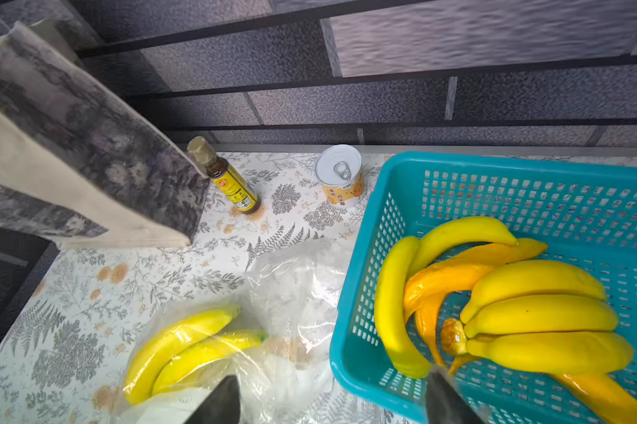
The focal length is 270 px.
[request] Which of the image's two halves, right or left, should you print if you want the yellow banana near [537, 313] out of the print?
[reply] Left
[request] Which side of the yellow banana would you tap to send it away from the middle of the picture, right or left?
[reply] Left
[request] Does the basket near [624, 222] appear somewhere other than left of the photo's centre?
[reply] Yes
